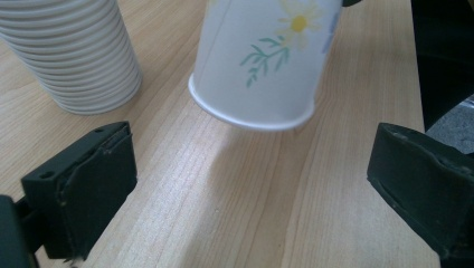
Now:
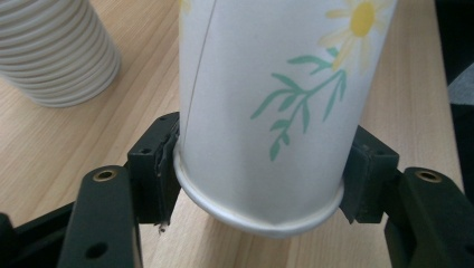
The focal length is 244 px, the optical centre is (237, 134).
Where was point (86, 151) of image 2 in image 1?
hidden
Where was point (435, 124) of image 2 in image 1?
hidden
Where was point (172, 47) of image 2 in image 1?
[189, 71]
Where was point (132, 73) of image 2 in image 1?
[152, 90]
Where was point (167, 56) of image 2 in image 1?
[183, 78]
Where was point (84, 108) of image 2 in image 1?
[106, 117]
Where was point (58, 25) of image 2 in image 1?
[101, 46]
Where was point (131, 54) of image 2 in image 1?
[152, 73]
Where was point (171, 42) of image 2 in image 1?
[188, 67]
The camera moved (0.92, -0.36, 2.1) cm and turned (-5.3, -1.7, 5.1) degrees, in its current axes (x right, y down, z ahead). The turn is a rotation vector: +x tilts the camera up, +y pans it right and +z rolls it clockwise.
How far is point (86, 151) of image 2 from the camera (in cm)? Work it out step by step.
Match in image 1: hidden, so can't triangulate
Estimated depth ≈ 15.4 cm
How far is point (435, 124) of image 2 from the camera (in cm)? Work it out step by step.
Match in image 1: hidden, so can't triangulate
Estimated depth ≈ 15.9 cm
